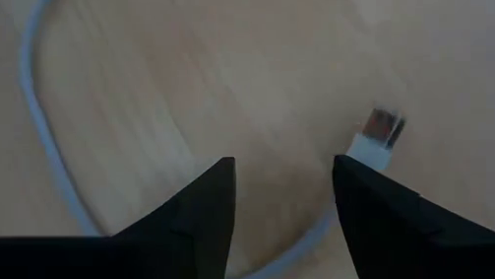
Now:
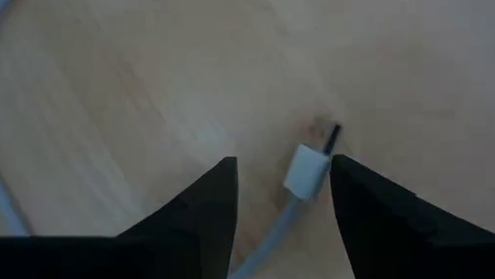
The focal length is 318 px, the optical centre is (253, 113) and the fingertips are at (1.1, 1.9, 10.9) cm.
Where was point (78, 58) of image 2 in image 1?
[148, 29]
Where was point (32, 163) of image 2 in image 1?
[92, 127]
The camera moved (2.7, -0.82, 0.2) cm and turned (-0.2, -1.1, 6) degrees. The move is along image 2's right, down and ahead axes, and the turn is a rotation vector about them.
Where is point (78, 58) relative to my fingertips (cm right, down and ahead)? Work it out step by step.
Match in image 1: (148, 29)
Lens distortion: small
Without the rotation = (148, 29) rotated by (0.2, 1.1, -6) degrees = (146, 39)
Shift in x = 146 - 78 = 68 px
Pixels from centre = 146 - 253 = -107 px
Depth = (focal length * move right - pixels from centre * move ahead) / shift = (318 * 2.7 - (-107) * 0.2) / 68 = (858.6 - (-21.4)) / 68 = 880 / 68 = 12.9 cm
Right of the camera = (x - centre x) * depth / focal length = (78 - 253) * 12.9 / 318 = -7.1 cm
Down from the camera = (y - centre y) * depth / focal length = (58 - 113) * 12.9 / 318 = -2.2 cm
Offset = (right, down, depth) - fingertips = (-7.1, -2.2, 12.9) - (1.1, 1.9, 10.9) = (-8.2, -4.1, 2.0) cm
Is that point where the fingertips would close? no
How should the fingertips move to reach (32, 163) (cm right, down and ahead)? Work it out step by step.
Match in image 1: (92, 127)
Lens distortion: small
Without the rotation = (92, 127) rotated by (0.2, 1.1, -6) degrees = (102, 142)
Shift in x = 102 - 32 = 70 px
Pixels from centre = 102 - 253 = -151 px
Depth = (focal length * move right - pixels from centre * move ahead) / shift = (318 * 2.7 - (-151) * 0.2) / 70 = (858.6 - (-30.2)) / 70 = 888.8 / 70 = 12.7 cm
Right of the camera: about -9.0 cm
Down from the camera: about 2.0 cm
Offset = (right, down, depth) - fingertips = (-9.0, 2.0, 12.7) - (1.1, 1.9, 10.9) = (-10.1, 0.1, 1.8) cm
Is that point where the fingertips would close? no
